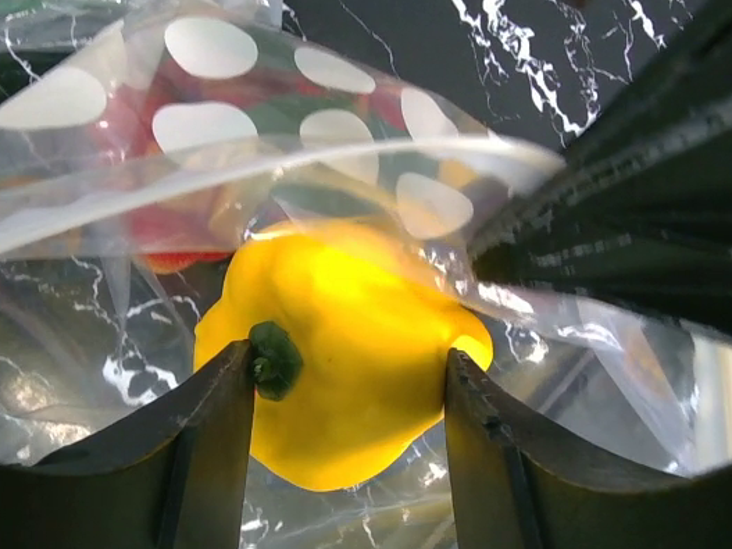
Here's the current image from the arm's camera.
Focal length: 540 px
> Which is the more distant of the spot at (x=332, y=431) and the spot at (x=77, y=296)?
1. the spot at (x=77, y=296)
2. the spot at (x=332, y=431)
1
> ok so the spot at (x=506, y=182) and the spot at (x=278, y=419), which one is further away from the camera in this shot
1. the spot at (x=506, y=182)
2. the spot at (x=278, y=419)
2
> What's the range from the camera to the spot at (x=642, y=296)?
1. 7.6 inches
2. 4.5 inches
2
